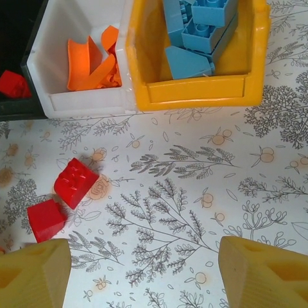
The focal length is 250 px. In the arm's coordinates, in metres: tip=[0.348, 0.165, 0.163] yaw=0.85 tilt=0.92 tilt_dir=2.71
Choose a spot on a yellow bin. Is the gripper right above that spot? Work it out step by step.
Yellow bin: at (197, 90)
Where the gripper would land: (202, 259)
Gap right in the image ~ 0.019 m
Gap up in the image ~ 0.144 m
Image right, in the arm's axes = (cos(yaw), sin(yaw)) = (cos(0.85), sin(0.85)) = (0.660, 0.751)
Image up, in the arm's axes = (-sin(yaw), cos(yaw)) = (-0.751, 0.660)
Move = gap right * image right + gap up * image up = 0.019 * (0.660, 0.751) + 0.144 * (-0.751, 0.660) = (-0.096, 0.109) m
Goal = tip + move = (0.348, 0.165) + (-0.096, 0.109) = (0.252, 0.274) m
Length of the move = sqrt((-0.096)**2 + 0.109**2) = 0.145 m
Lined up (within 0.02 m)? 0.145 >= 0.02, so no
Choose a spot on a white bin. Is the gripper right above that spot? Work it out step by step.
White bin: at (56, 57)
Where the gripper would land: (202, 259)
Gap right in the image ~ -0.142 m
Gap up in the image ~ 0.231 m
Image right, in the arm's axes = (cos(yaw), sin(yaw)) = (cos(0.85), sin(0.85)) = (0.660, 0.751)
Image up, in the arm's axes = (-sin(yaw), cos(yaw)) = (-0.751, 0.660)
Move = gap right * image right + gap up * image up = -0.142 * (0.660, 0.751) + 0.231 * (-0.751, 0.660) = (-0.267, 0.046) m
Goal = tip + move = (0.348, 0.165) + (-0.267, 0.046) = (0.081, 0.211) m
Length of the move = sqrt((-0.267)**2 + 0.046**2) = 0.271 m
Lined up (within 0.02 m)? 0.271 >= 0.02, so no
